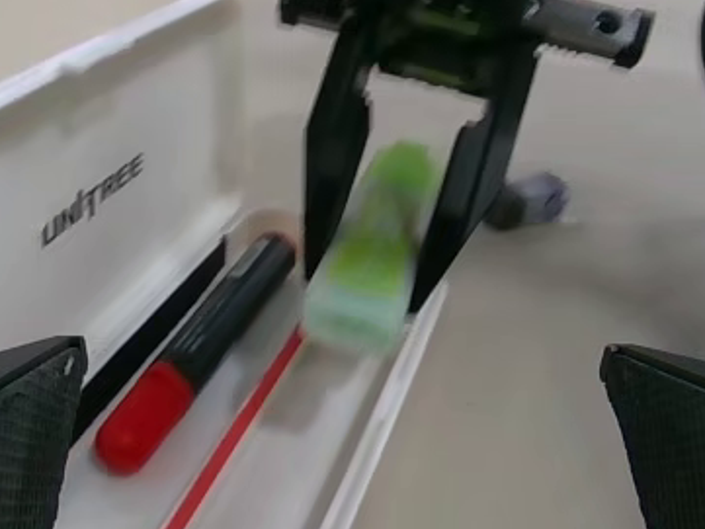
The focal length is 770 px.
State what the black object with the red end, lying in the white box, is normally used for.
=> Writing or drawing
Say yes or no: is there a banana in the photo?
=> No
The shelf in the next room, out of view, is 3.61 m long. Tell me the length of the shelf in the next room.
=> 3.61 m
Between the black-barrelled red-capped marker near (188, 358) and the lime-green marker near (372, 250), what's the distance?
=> 65 millimeters
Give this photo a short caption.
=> Gripper holding a green object over a white box
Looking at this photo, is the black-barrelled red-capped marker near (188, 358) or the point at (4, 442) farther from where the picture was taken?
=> The black-barrelled red-capped marker near (188, 358)
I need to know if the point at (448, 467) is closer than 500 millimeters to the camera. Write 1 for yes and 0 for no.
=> 1
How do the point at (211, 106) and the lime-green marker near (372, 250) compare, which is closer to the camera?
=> The lime-green marker near (372, 250)
